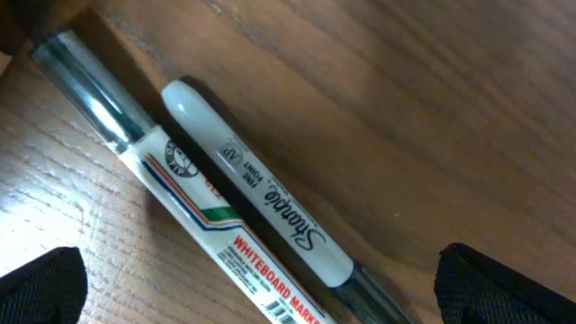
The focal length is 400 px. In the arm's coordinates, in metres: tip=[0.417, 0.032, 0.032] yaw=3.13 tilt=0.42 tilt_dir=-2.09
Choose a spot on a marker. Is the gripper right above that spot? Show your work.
Marker: at (342, 274)
Spot straight below the gripper: (237, 238)
Error right in the image ≈ 0.036 m
Error up in the image ≈ -0.016 m
Image right, in the arm's axes = (cos(yaw), sin(yaw)) = (cos(3.13), sin(3.13)) = (-1.000, 0.012)
Image up, in the arm's axes = (-sin(yaw), cos(yaw)) = (-0.012, -1.000)
Move = error right · image right + error up · image up = 0.036 · (-1.000, 0.012) + (-0.016) · (-0.012, -1.000) = (-0.036, 0.016) m
Target = tip + move = (0.417, 0.032) + (-0.036, 0.016) = (0.381, 0.048) m
Distance to move = √((-0.036)² + 0.016²) = 0.039 m
Lined up (within 0.02 m)? 0.039 ≥ 0.02, so no
